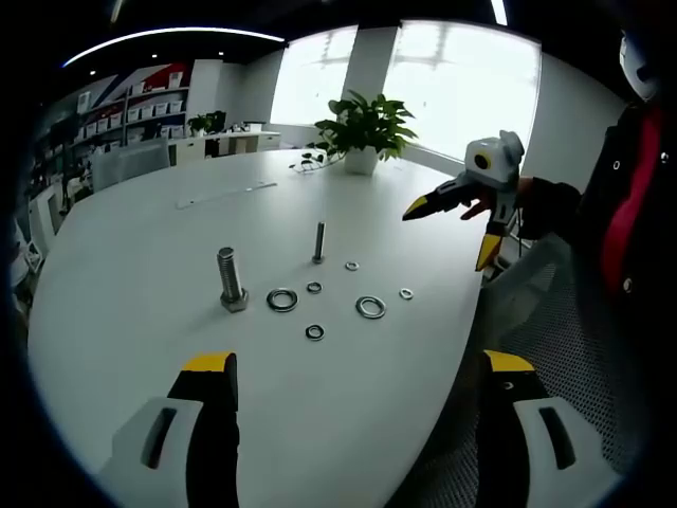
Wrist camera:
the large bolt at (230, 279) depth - 198 millimetres
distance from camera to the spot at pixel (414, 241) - 433 millimetres
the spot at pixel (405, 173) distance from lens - 1179 millimetres
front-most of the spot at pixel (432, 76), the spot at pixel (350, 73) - The spot at pixel (432, 76)
